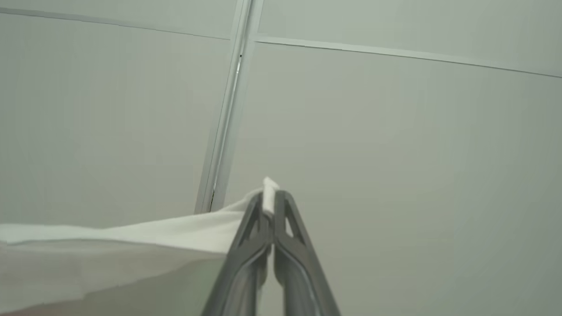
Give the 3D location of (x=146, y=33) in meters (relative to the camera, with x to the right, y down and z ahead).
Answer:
(-0.295, -0.272, 0.622)

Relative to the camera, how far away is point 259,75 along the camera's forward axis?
0.617 meters

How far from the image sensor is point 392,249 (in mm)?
561

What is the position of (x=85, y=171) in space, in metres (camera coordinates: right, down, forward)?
(-0.421, 0.028, 0.589)

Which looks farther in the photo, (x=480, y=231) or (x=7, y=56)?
(x=7, y=56)

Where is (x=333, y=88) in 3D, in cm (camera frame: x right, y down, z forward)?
(10.7, -14.4, 61.1)

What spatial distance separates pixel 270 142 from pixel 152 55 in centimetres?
31.9

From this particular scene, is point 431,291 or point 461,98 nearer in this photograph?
point 431,291

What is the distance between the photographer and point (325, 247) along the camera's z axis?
564 millimetres

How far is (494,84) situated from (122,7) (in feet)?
2.663

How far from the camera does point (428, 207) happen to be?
1.889 ft

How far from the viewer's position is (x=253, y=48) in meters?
0.622

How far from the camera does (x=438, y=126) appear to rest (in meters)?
0.597

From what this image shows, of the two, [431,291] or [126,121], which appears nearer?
[431,291]

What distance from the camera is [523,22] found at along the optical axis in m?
0.617

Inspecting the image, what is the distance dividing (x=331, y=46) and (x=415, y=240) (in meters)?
0.431

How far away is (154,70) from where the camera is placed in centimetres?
61.3

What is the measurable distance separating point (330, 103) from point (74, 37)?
58.9 cm

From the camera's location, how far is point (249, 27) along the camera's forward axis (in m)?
0.624

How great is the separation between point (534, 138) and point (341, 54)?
42.2cm

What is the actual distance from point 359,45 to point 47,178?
28.53 inches
